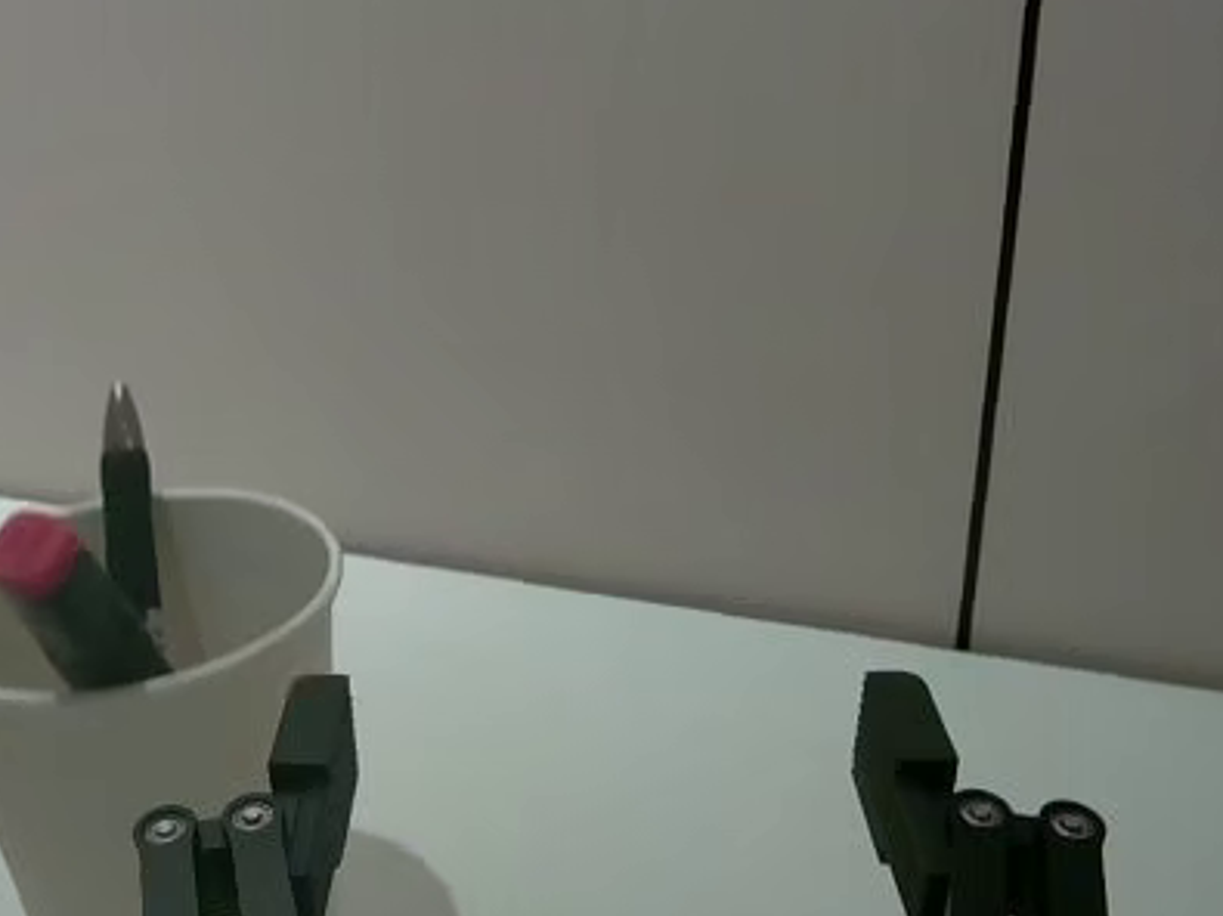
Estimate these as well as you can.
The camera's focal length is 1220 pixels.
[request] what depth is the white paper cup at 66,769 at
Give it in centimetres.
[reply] 22.4 cm
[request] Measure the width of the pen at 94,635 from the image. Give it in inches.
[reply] 0.6 in
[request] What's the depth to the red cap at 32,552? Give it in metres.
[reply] 0.195 m
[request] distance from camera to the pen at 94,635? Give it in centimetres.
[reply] 21.0 cm
